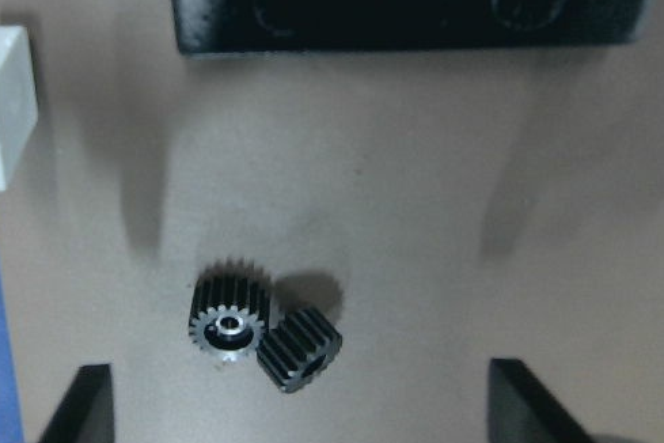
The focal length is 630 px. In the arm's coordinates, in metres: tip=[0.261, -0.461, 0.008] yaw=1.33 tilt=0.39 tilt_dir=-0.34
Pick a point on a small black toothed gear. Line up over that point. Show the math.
Small black toothed gear: pixel (232, 324)
Where the gripper would land: (296, 368)
Offset right in the image ≈ -0.017 m
Offset up in the image ≈ 0.006 m
Image right, in the arm's axes = (cos(yaw), sin(yaw)) = (cos(1.33), sin(1.33)) = (0.238, 0.971)
Image up, in the arm's axes = (-sin(yaw), cos(yaw)) = (-0.971, 0.238)
Move = offset right × image right + offset up × image up = -0.017 × (0.238, 0.971) + 0.006 × (-0.971, 0.238) = (-0.010, -0.015) m
Target = tip + move = (0.261, -0.461) + (-0.010, -0.015) = (0.251, -0.476) m
Distance to move = √((-0.010)² + (-0.015)²) = 0.018 m
Lined up already (within 0.02 m)? 0.018 < 0.02, so yes
